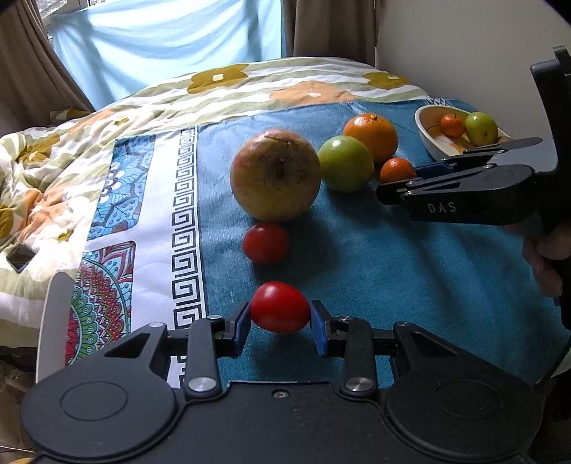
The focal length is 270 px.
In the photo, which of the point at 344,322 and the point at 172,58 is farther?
the point at 172,58

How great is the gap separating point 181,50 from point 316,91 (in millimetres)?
933

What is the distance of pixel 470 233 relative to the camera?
0.206 m

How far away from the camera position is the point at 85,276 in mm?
199

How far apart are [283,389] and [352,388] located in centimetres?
1.8

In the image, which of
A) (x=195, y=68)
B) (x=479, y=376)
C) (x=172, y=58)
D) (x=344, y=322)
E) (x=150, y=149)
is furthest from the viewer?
(x=195, y=68)

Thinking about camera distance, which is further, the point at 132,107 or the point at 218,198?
the point at 132,107

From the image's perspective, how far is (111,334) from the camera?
17.0cm

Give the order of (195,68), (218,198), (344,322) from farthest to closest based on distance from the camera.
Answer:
(195,68) → (218,198) → (344,322)

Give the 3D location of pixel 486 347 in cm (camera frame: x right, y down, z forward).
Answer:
(15.3, 7.5, 14.4)

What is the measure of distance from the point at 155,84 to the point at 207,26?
49.0 cm

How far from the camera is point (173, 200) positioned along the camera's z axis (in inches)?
9.93

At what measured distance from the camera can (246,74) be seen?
953 millimetres

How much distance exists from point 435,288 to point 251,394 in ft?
0.574

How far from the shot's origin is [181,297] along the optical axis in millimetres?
190

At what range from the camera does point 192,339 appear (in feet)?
0.284

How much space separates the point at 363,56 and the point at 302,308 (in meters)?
1.665

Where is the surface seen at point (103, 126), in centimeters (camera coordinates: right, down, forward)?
(-68.7, -46.8, 78.0)

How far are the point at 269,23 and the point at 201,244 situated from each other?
1585 mm

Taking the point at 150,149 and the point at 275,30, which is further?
the point at 275,30

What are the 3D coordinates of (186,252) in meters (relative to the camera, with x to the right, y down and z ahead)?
(-0.079, 0.004, 0.214)

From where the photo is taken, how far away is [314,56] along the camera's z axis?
122.7 centimetres

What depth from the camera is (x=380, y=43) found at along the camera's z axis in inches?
43.14
